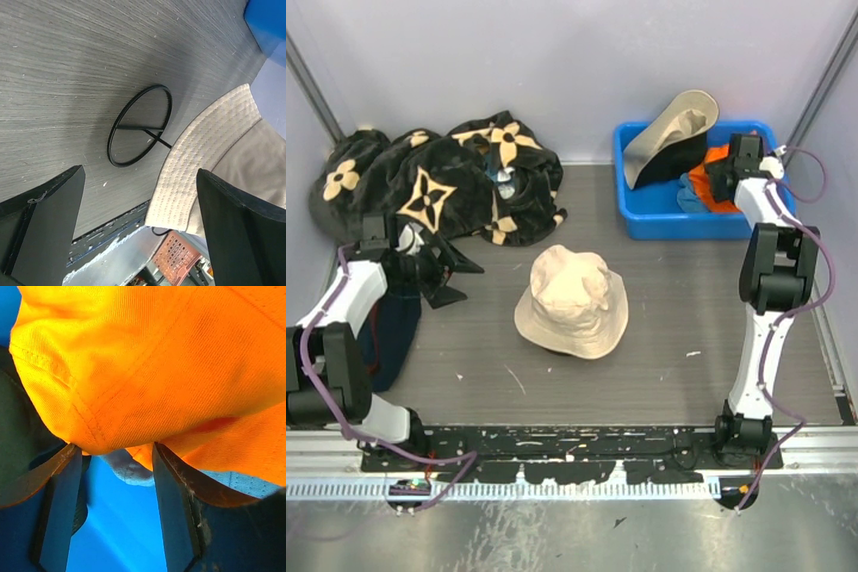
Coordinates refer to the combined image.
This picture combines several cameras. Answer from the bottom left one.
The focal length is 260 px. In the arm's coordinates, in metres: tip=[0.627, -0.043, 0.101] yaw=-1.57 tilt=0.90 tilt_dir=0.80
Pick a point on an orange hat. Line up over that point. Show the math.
Orange hat: at (190, 341)
Where the gripper would land: (116, 449)
Error right in the image ≈ 0.035 m
Error up in the image ≈ 0.059 m
Image right, in the arm's axes = (cos(yaw), sin(yaw)) = (cos(-1.57), sin(-1.57)) = (0.001, -1.000)
Image up, in the arm's axes = (-sin(yaw), cos(yaw)) = (1.000, 0.001)
Move = error right × image right + error up × image up = 0.035 × (0.001, -1.000) + 0.059 × (1.000, 0.001) = (0.059, -0.035) m
New position = tip + move = (0.627, -0.043) + (0.059, -0.035) = (0.686, -0.078) m
Distance to move = √(0.059² + (-0.035)²) = 0.069 m
Lined up before the move (within 0.02 m)? 0.069 ≥ 0.02, so no
